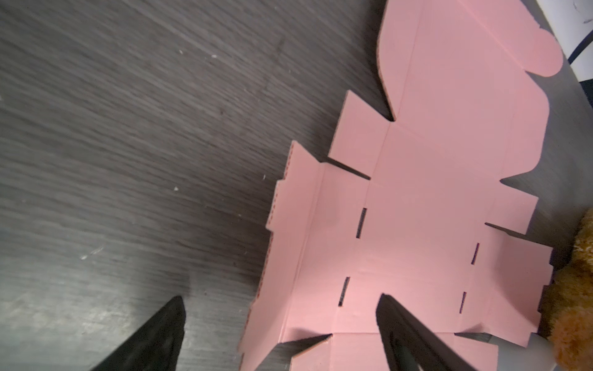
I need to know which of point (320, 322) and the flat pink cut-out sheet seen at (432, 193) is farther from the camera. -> The flat pink cut-out sheet seen at (432, 193)
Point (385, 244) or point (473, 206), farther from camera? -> Point (473, 206)
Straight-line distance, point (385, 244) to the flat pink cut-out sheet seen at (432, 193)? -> 5.8 cm
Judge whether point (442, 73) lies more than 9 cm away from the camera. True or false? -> True
